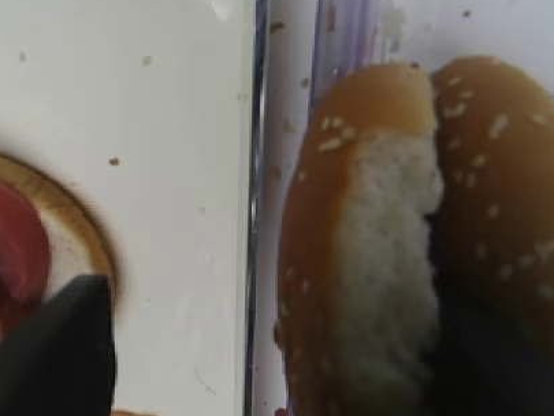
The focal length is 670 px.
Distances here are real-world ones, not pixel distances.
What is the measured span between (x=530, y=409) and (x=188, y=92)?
0.131m

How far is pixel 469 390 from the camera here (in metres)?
0.094

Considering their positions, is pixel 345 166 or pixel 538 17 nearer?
pixel 345 166

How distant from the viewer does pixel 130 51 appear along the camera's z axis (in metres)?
0.182

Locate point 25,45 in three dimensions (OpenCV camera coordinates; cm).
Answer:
(-7.2, -4.6, 18.7)

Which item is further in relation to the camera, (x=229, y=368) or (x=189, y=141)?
(x=229, y=368)

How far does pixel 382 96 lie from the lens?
10.8 centimetres

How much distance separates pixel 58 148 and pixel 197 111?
0.048 m

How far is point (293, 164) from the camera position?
0.192 metres

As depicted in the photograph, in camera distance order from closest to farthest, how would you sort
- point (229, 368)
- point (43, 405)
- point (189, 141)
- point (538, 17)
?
point (43, 405) → point (538, 17) → point (189, 141) → point (229, 368)

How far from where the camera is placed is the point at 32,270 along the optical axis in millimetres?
198

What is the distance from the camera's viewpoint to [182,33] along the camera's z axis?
17.7cm

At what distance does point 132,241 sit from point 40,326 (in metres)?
0.117

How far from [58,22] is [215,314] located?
10.4cm

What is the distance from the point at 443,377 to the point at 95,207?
13.8 centimetres

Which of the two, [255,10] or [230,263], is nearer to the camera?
[255,10]

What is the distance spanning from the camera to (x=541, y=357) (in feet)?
0.302

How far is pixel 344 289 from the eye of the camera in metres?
0.097

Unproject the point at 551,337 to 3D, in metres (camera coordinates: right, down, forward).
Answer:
(0.043, 0.020, 0.109)

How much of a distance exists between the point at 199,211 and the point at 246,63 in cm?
5.1

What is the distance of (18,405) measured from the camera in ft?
0.269

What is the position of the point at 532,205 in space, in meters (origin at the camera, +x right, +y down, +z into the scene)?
(0.041, 0.000, 0.108)

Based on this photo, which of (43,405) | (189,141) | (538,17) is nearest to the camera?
(43,405)
